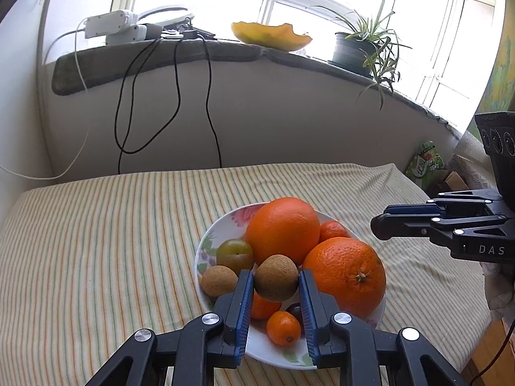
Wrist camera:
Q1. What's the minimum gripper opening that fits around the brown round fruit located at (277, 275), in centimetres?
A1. 2.6 cm

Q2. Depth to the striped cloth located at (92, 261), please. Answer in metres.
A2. 0.172 m

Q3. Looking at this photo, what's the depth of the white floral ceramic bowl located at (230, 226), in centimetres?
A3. 22.1 cm

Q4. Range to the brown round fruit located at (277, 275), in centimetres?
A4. 11.6 cm

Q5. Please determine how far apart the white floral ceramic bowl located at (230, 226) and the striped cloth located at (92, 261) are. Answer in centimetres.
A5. 15.6 cm

